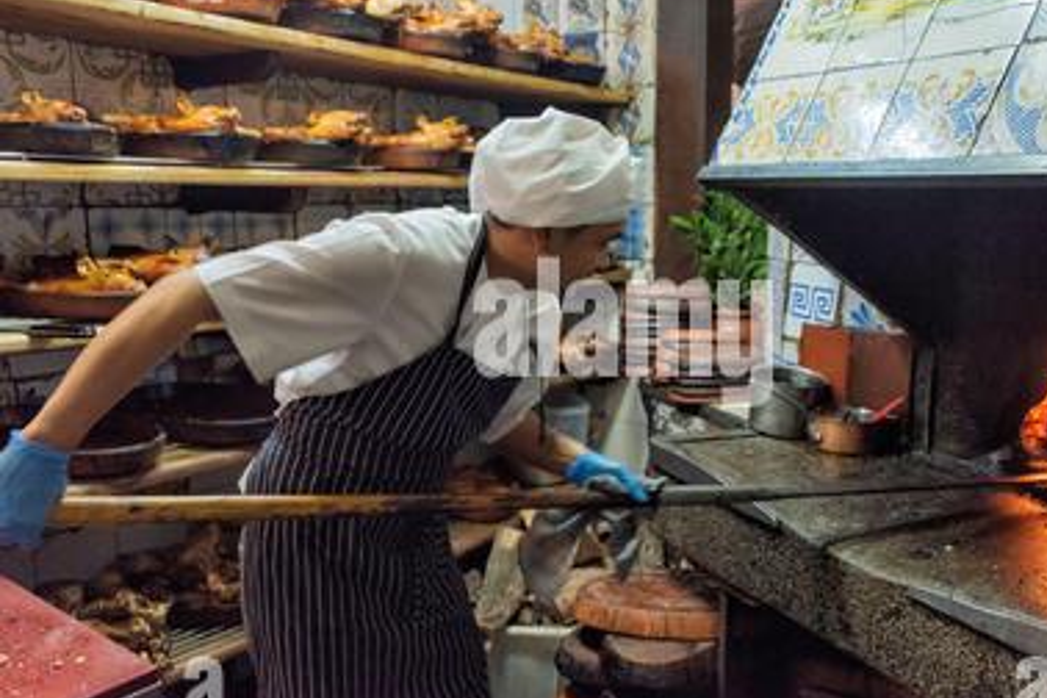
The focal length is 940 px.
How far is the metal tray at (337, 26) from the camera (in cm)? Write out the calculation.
Edge pixels: (281, 12), (395, 34)
Actual size ≈ 37.1 cm
Size in pixels = √((395 − 281)² + (34 − 12)²) = 116 px
Distance = focal length × actual size ÷ size in pixels = 940 × 37.1 ÷ 116 = 300.6 cm
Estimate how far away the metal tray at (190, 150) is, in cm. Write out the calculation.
Edge pixels: (121, 147), (258, 149)
Actual size ≈ 38.8 cm
Size in pixels = √((258 − 121)² + (149 − 147)²) = 137 px
Distance = focal length × actual size ÷ size in pixels = 940 × 38.8 ÷ 137 = 266.2 cm
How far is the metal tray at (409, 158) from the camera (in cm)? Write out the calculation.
Edge pixels: (367, 155), (461, 157)
Actual size ≈ 33.7 cm
Size in pixels = √((461 − 367)² + (157 − 155)²) = 94 px
Distance = focal length × actual size ÷ size in pixels = 940 × 33.7 ÷ 94 = 337.0 cm
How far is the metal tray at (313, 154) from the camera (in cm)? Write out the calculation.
Edge pixels: (257, 151), (357, 157)
Actual size ≈ 32.4 cm
Size in pixels = √((357 − 257)² + (157 − 151)²) = 100 px
Distance = focal length × actual size ÷ size in pixels = 940 × 32.4 ÷ 100 = 304.6 cm
